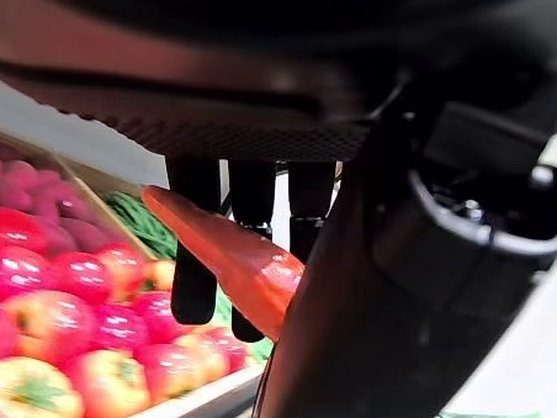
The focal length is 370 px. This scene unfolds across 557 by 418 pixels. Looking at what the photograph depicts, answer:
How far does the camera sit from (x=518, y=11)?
48 millimetres

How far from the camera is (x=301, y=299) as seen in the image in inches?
2.79

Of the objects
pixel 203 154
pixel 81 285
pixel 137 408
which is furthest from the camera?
pixel 81 285

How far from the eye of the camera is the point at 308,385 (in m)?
0.071

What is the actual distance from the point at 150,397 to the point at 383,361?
12.82 inches

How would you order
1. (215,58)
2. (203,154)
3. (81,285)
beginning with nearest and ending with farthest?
(215,58) → (203,154) → (81,285)

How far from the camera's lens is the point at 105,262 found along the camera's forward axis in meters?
0.464

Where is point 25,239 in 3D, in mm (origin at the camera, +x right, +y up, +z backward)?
(-268, -34, -406)

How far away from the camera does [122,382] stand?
0.961 ft

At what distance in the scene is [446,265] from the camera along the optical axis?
53mm

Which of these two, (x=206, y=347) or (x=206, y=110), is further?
(x=206, y=347)

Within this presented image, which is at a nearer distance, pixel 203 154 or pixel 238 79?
pixel 238 79

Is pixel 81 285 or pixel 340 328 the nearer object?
pixel 340 328

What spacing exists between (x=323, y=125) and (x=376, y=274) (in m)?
0.029

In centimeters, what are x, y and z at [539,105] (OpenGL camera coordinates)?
(3.7, 1.5, -5.5)

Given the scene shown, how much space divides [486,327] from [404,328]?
1.2 cm

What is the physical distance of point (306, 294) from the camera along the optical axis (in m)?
0.070

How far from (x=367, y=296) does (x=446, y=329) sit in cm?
1.4

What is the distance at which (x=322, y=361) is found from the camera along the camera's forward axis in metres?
0.067

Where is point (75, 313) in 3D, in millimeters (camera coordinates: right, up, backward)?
(-177, -92, -324)

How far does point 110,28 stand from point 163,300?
0.429 m

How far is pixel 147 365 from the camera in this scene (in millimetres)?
343
